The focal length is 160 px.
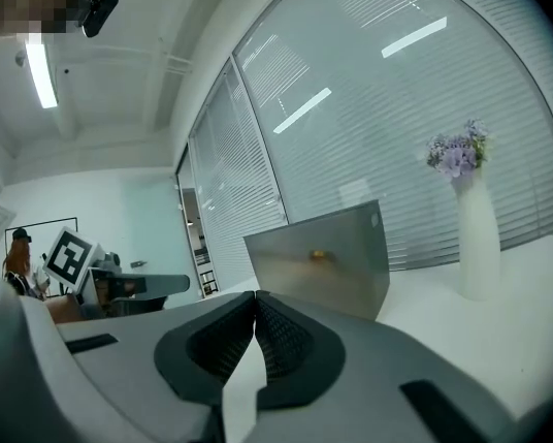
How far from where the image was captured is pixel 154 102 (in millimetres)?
1641

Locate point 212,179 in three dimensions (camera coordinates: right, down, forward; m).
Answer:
(-0.576, -0.379, 1.289)

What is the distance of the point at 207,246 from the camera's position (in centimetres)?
156.4

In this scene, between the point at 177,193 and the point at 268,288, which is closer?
the point at 268,288

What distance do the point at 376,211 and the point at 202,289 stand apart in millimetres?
2516

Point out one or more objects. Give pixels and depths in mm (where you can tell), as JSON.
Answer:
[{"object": "container", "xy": [324, 256], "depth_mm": 285}, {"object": "vase", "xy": [476, 225]}]

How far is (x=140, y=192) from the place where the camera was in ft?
6.004

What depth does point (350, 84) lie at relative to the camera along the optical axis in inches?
17.10

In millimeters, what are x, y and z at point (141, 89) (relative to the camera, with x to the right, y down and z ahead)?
(-2021, -2029, 1380)

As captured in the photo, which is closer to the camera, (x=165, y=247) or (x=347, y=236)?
(x=347, y=236)

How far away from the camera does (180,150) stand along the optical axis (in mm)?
1849

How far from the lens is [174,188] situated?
7.238 ft

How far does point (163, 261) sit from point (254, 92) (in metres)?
2.318

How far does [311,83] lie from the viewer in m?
0.530

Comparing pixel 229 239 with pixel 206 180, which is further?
pixel 206 180

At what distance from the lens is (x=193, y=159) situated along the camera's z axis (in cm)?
156.3

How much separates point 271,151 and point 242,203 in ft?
1.320

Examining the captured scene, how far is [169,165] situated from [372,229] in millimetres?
2966
